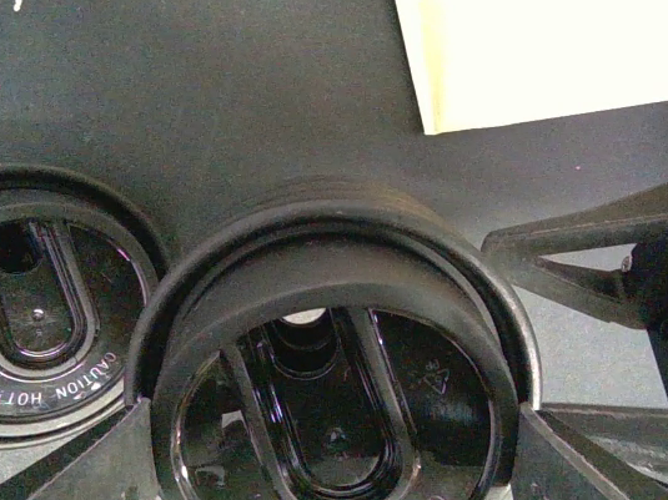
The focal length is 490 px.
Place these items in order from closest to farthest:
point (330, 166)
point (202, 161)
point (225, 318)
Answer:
point (225, 318) < point (202, 161) < point (330, 166)

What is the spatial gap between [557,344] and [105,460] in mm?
259

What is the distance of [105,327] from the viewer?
14.9cm

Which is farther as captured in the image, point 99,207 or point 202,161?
point 202,161

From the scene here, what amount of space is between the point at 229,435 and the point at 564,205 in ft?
0.754

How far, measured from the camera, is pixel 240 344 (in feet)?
0.290

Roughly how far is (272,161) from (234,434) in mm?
124

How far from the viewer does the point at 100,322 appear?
5.85 inches

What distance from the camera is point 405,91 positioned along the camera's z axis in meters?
0.215

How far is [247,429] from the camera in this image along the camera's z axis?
9.3 cm

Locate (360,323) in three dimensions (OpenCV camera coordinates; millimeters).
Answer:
(5, 14, 90)

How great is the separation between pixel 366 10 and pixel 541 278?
0.128 m

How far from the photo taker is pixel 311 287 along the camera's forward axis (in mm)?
79

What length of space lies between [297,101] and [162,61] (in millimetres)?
52

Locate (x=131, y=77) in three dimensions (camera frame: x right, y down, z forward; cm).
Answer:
(-7.1, -6.0, 17.1)

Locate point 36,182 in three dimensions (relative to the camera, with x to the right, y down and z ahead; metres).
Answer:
(-0.087, -0.020, 0.143)

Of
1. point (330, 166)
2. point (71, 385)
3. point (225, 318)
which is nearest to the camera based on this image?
point (225, 318)

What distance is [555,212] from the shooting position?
0.851ft

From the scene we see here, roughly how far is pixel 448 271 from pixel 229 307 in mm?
43

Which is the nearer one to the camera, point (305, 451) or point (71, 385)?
point (305, 451)

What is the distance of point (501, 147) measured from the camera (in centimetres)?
24.0

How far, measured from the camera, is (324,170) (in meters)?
0.204
